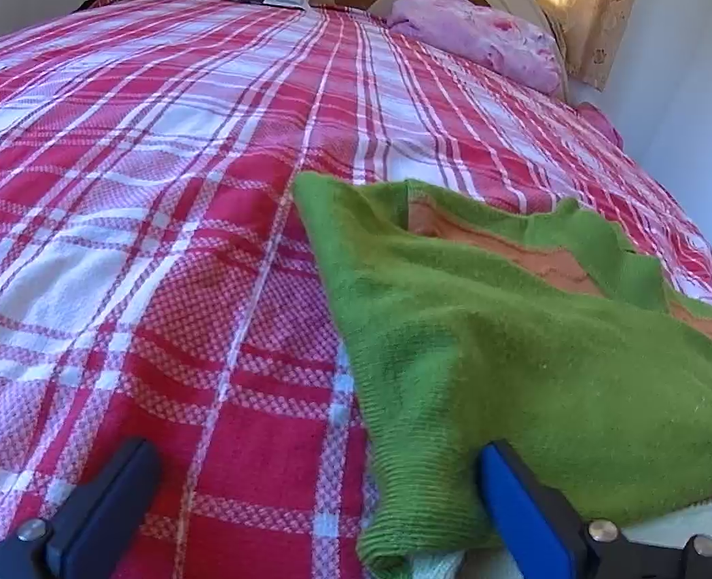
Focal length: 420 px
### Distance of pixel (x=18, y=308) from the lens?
4.3 inches.

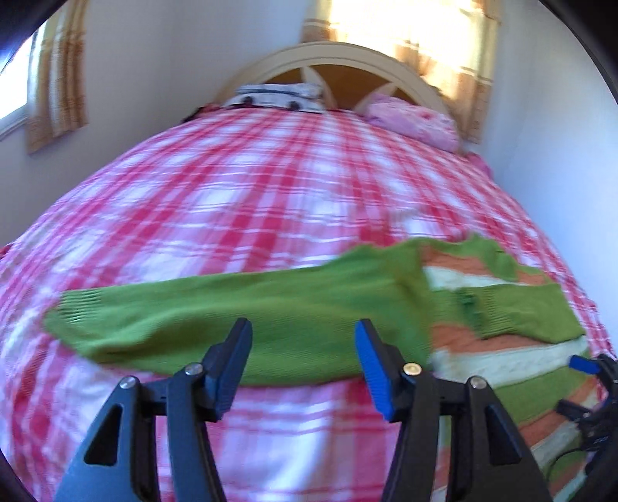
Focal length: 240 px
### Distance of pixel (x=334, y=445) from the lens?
4.7 inches.

